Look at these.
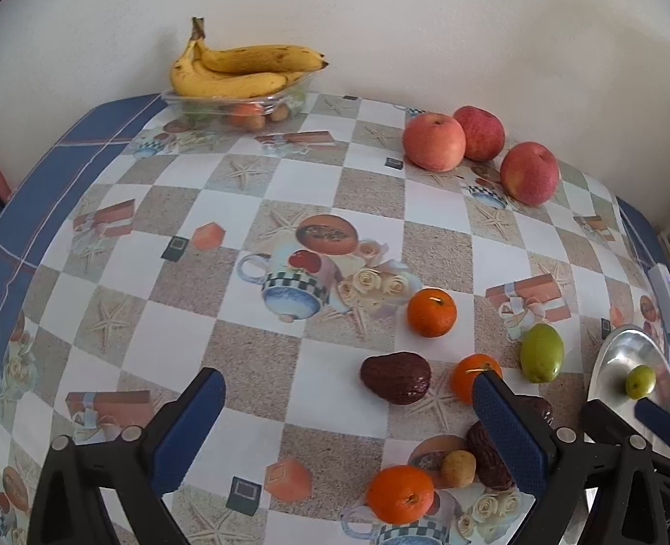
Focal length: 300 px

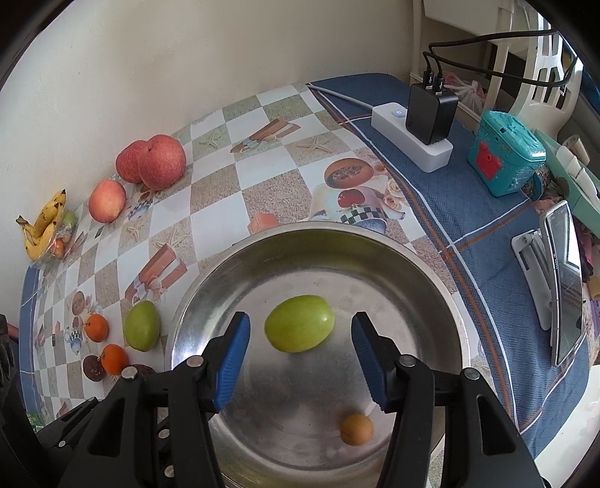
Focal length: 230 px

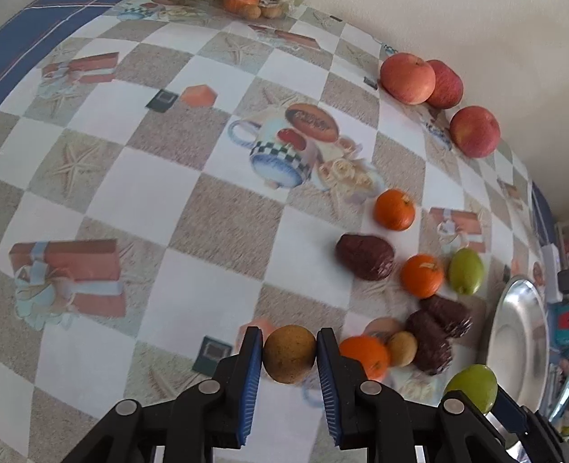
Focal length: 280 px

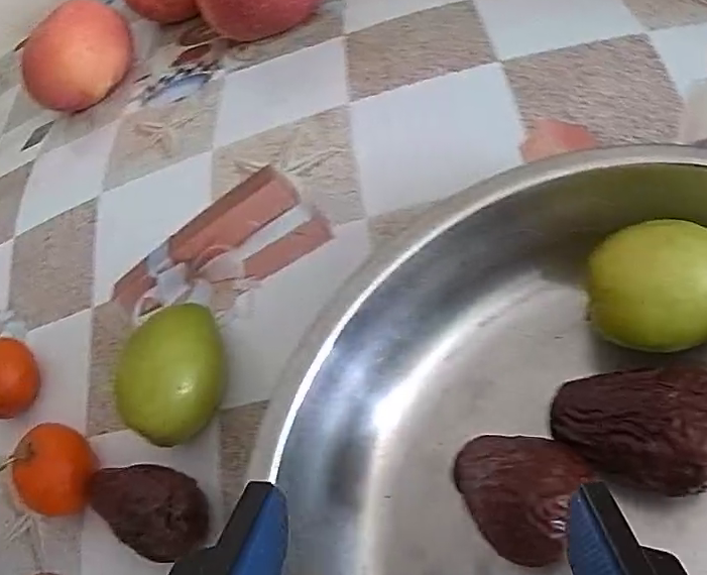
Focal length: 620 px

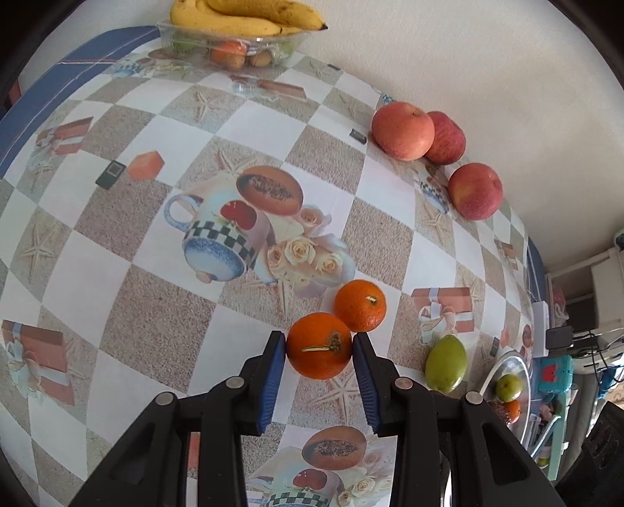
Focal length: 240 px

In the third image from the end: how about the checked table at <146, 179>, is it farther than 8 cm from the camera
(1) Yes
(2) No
(1)
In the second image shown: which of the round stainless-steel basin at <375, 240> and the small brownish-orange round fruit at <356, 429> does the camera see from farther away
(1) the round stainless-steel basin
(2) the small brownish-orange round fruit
(1)
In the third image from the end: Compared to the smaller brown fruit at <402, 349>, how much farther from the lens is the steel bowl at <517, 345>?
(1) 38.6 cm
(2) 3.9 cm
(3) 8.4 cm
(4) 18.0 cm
(3)
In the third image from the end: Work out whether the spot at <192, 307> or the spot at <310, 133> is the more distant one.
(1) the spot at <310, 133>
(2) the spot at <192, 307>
(1)
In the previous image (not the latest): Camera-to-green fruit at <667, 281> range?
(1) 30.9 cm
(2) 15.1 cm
(2)
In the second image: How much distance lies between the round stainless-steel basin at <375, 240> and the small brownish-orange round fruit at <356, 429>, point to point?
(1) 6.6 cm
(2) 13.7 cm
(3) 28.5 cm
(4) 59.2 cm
(2)
